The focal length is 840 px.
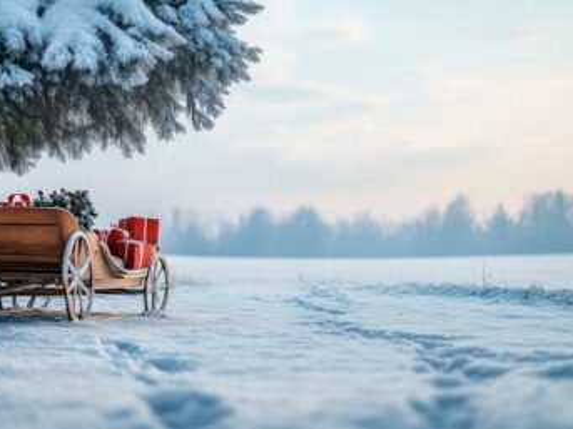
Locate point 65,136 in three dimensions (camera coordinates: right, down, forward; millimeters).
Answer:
(-2654, -945, 10008)

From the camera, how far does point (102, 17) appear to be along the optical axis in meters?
7.81

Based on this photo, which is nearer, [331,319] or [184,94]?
[331,319]

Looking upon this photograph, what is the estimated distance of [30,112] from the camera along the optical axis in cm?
877

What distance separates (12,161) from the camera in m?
10.0

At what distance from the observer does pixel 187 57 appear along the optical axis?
8.84m

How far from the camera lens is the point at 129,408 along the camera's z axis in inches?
131

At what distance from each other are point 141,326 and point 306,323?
1.55 metres

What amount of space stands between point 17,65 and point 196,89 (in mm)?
2145

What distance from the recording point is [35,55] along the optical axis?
7.55m

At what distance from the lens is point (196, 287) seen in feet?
56.1

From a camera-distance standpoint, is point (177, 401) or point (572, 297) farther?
point (572, 297)

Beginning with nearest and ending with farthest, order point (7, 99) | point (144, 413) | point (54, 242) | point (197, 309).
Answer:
point (144, 413) < point (54, 242) < point (7, 99) < point (197, 309)

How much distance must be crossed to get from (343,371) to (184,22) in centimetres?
514

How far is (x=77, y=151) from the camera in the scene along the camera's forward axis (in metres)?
10.5

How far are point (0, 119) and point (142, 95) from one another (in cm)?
156

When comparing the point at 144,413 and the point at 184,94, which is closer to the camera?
the point at 144,413

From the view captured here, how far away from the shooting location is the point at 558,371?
4130 millimetres

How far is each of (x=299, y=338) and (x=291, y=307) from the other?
4.15 meters

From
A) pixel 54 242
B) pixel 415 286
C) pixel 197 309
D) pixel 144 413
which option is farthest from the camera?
pixel 415 286

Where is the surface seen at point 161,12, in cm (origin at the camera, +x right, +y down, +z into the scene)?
(-127, -204, 844)

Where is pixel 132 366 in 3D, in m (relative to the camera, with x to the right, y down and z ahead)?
(-0.82, 0.81, 4.46)

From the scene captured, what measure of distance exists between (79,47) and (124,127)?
2.53m
